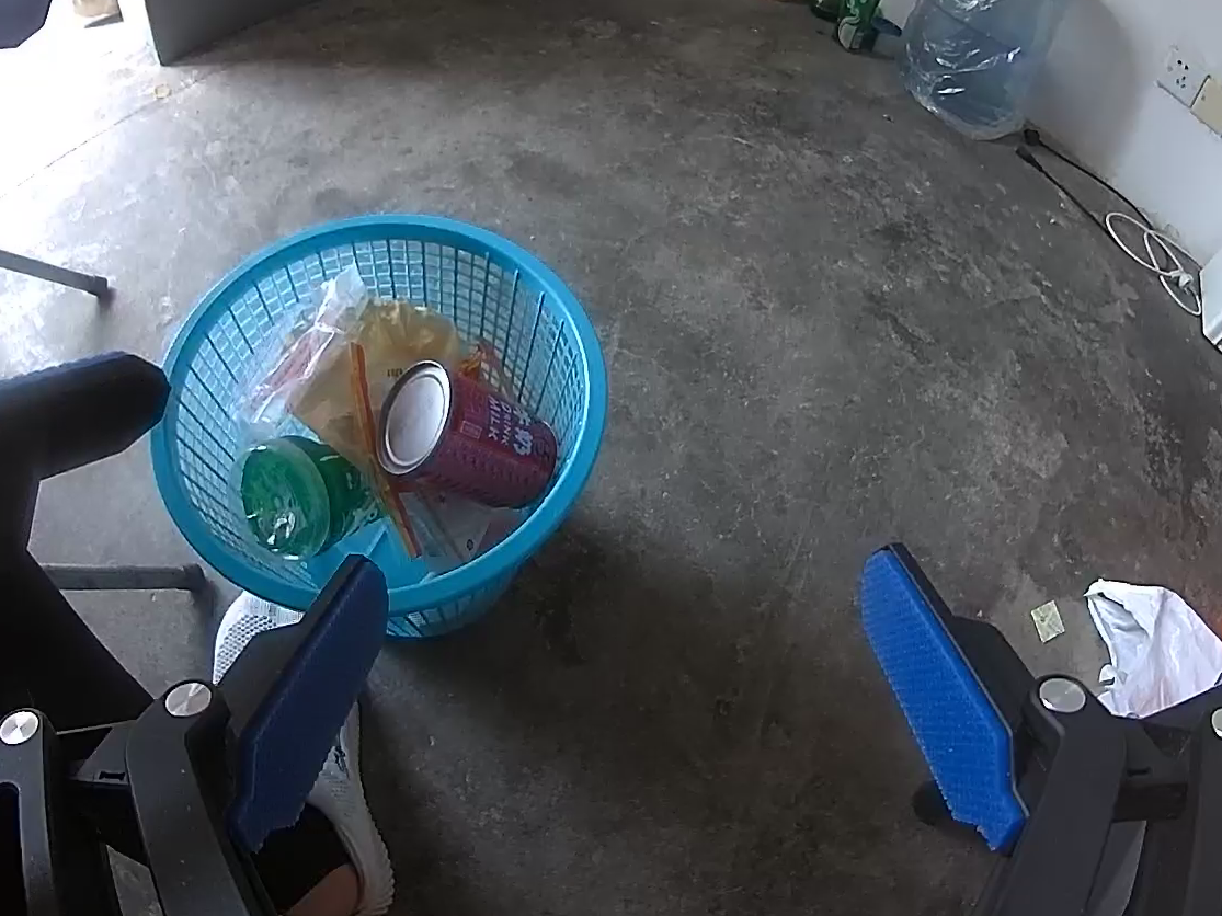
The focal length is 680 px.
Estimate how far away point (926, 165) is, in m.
0.898
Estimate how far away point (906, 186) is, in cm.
85.4
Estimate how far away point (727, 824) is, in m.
0.390
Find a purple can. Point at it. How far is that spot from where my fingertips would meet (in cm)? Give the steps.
Where the fingertips would meet: pixel (623, 568), depth ~ 12.9 cm
Purple can: pixel (447, 433), depth ~ 31.8 cm
Forward = object depth - fingertip depth = 31.8 - 12.9 = 18.9 cm
Right of the fingertips ~ -8.3 cm
Down from the fingertips ~ -1.2 cm
Straight-line distance = sqrt(forward**2 + right**2 + down**2) = sqrt(18.9**2 + (-8.3)**2 + (-1.2)**2) = 20.7 cm
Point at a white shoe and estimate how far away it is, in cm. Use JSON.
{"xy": [338, 793], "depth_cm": 32.0}
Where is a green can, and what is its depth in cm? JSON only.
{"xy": [300, 492], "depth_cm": 31.3}
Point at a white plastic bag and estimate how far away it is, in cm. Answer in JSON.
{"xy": [1165, 655], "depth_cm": 40.4}
